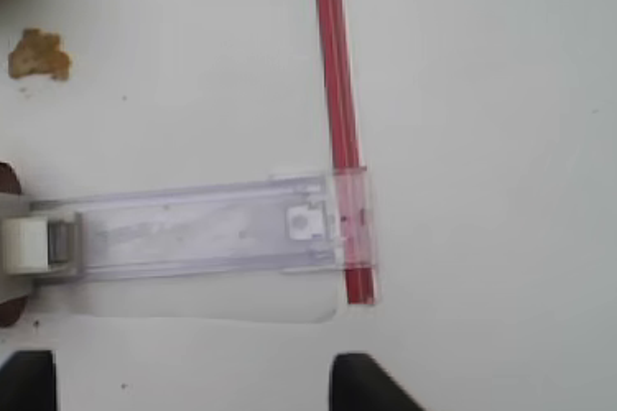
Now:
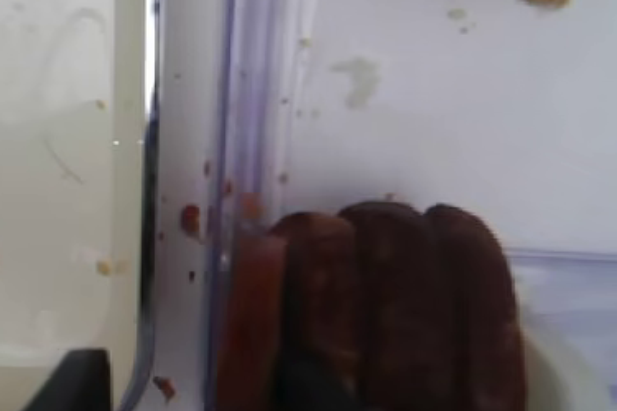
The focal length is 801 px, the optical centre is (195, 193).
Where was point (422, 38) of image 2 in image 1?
[8, 102]
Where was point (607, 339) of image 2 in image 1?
[134, 243]
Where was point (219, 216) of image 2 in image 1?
out of view
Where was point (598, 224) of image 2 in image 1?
[112, 180]
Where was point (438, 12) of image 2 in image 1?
[14, 90]
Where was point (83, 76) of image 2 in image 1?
out of view
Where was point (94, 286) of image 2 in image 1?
out of view
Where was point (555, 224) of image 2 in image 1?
[91, 183]
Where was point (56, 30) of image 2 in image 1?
out of view
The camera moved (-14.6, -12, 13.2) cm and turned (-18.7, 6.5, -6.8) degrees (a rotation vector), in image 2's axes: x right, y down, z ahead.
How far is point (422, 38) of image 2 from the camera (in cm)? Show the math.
Match in image 1: (8, 102)
Lens distortion: small
With the camera's turn undone = (8, 102) rotated by (18.7, -6.5, 6.8) degrees = (-86, -224)
Disparity in x = -86 - 422 = -508 px
Pixels from centre = -86 - 195 = -281 px
Depth = (focal length * move right - pixels from centre * move ahead) / disparity = (801 * (-14.6) - (-281) * 13.2) / (-508) = (-11694.6 - (-3709.2)) / (-508) = -7985.4 / (-508) = 15.7 cm
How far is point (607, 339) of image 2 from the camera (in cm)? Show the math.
Match in image 1: (134, 243)
Lens distortion: small
With the camera's turn undone = (134, 243) rotated by (18.7, -6.5, 6.8) degrees = (47, -38)
Disparity in x = 47 - 607 = -560 px
Pixels from centre = 47 - 195 = -148 px
Depth = (focal length * move right - pixels from centre * move ahead) / disparity = (801 * (-14.6) - (-148) * 13.2) / (-560) = (-11694.6 - (-1953.6)) / (-560) = -9741 / (-560) = 17.4 cm
